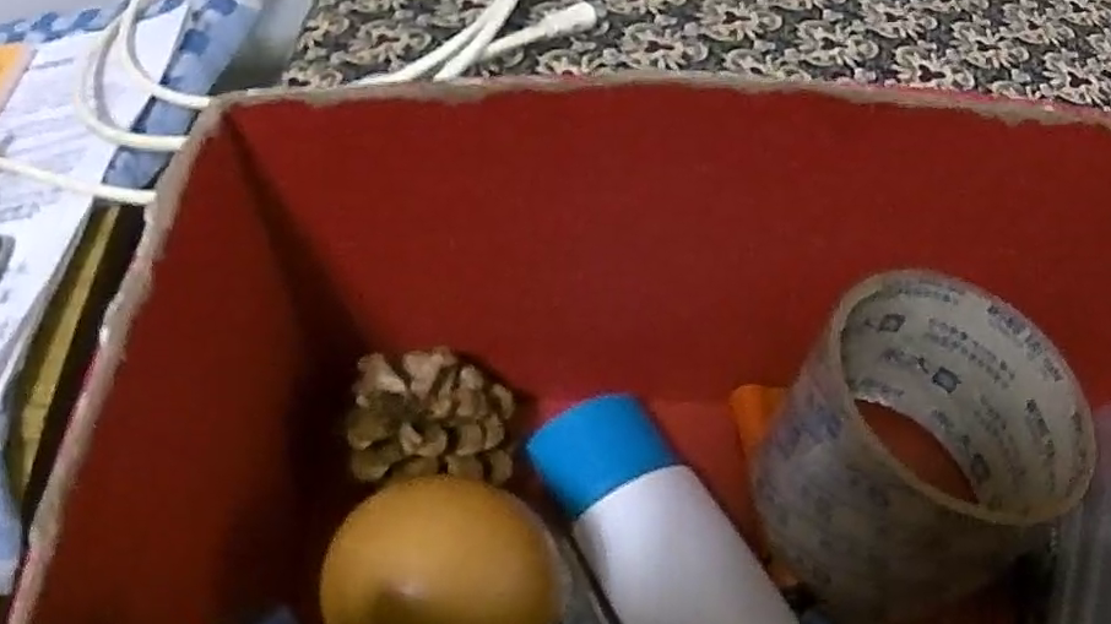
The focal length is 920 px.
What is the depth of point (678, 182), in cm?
21.6
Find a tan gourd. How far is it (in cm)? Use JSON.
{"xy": [453, 598], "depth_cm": 18.9}
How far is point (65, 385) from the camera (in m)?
0.344
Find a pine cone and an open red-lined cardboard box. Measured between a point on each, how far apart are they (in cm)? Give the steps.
Pine cone: at (434, 414), depth ~ 24.7 cm
Open red-lined cardboard box: at (649, 243), depth ~ 23.3 cm
Offset across the image ~ 7.2 cm
Depth offset = 24.7 - 23.3 = 1.4 cm
Distance = sqrt(offset across the image**2 + depth offset**2) = sqrt(7.2**2 + 1.4**2) = 7.3 cm
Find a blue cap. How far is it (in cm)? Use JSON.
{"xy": [601, 452], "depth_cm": 25.8}
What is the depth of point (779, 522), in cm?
24.0
